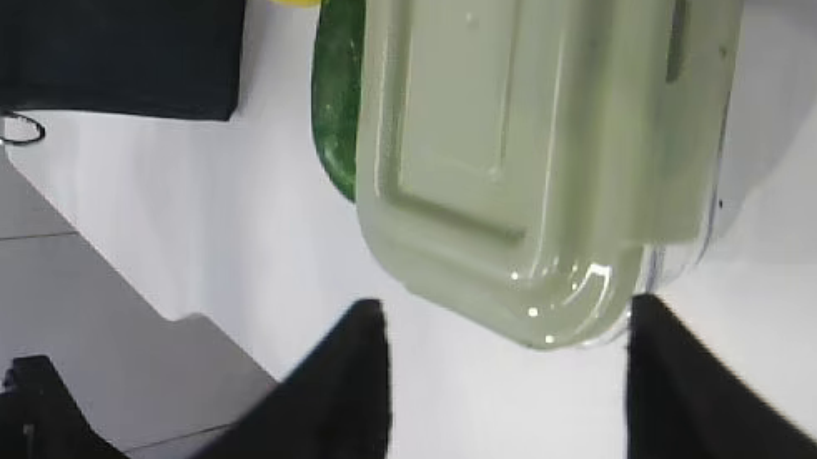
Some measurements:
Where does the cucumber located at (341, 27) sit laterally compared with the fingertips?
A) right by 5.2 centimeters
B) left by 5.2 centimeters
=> B) left by 5.2 centimeters
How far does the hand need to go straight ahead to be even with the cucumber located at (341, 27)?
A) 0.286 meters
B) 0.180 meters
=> B) 0.180 meters
